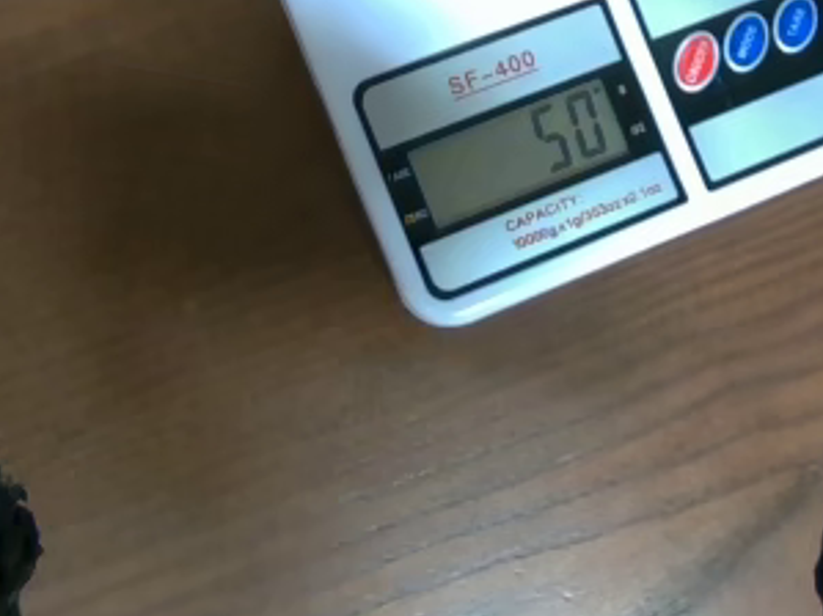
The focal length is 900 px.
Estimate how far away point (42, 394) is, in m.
0.214
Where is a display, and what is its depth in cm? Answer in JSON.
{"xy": [551, 138], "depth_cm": 21.7}
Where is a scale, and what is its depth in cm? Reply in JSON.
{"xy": [620, 50], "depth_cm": 22.1}
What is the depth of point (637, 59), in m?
0.221
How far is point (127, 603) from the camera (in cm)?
20.6
